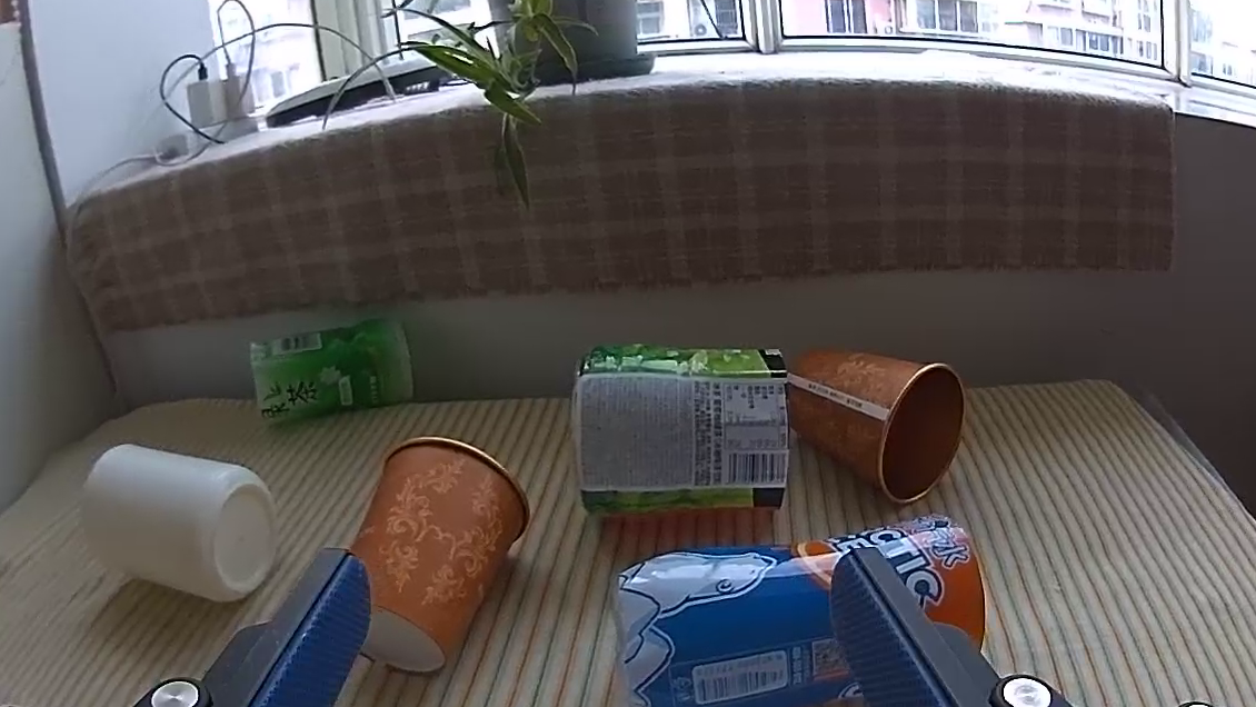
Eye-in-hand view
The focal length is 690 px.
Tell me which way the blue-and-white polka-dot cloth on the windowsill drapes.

The cloth on the windowsill is brownish with a plaid pattern, not blue-and-white polka dots, and it hangs down over the front edge.

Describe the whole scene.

Several containers lie on their sides on a striped surface, including patterned paper cups, a plain white container and some with colourful printed labels. Behind them is a windowsill draped with a cloth, with a plant and some cables on it, and buildings can be seen through the window. Two dark gripper fingers reach in from the bottom of the view.

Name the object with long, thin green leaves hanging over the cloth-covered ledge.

A potted plant

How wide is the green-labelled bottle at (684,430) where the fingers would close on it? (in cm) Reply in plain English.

9.5 cm or so.

